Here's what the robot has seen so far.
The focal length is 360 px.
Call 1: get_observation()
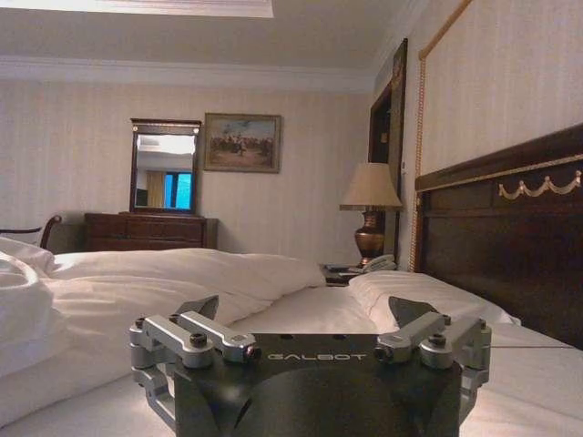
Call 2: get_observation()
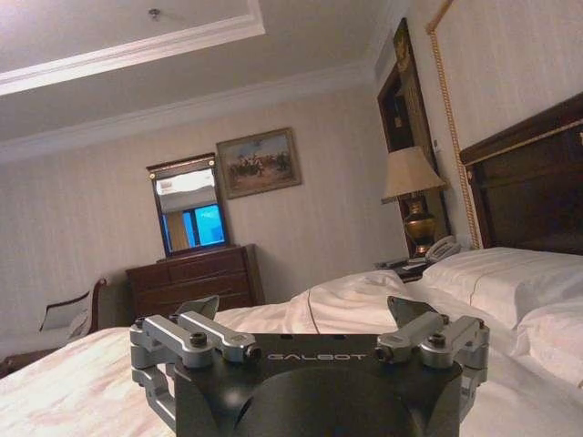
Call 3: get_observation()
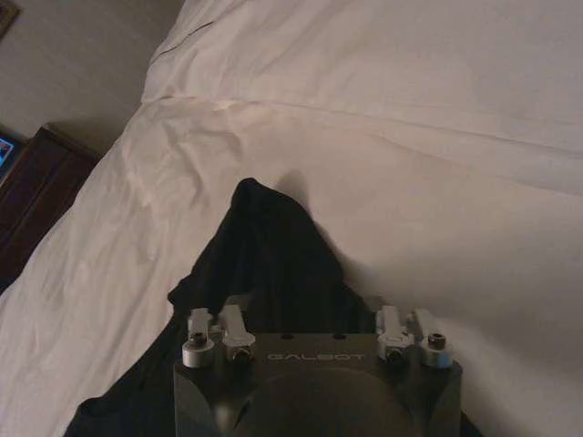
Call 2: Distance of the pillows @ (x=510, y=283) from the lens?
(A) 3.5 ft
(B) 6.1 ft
A
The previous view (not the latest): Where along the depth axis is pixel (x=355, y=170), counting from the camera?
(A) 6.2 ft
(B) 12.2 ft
B
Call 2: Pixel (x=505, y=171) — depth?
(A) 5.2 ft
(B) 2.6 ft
A
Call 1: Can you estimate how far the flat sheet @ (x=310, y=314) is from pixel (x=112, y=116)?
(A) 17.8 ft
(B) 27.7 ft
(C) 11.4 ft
C
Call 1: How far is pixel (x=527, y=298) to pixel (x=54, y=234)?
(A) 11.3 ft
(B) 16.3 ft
A
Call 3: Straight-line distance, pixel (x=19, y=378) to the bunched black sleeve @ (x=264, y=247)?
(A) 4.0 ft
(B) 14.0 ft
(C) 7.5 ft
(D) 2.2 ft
D
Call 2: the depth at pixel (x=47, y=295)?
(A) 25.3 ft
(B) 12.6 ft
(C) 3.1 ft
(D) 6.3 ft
B
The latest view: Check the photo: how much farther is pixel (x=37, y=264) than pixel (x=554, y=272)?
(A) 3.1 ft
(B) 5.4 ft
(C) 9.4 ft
A
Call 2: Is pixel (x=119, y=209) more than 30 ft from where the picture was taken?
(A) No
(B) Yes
A
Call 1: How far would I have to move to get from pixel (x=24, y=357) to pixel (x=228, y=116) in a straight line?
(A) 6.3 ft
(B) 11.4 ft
B
